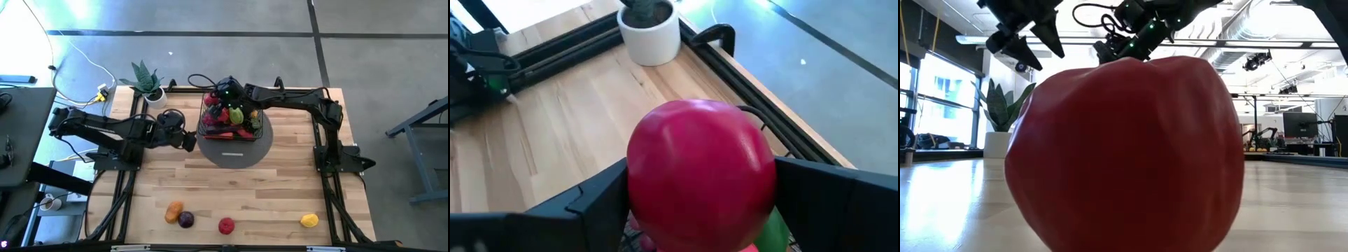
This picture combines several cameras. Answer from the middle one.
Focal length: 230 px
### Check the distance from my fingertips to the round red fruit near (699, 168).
Approx. 35mm.

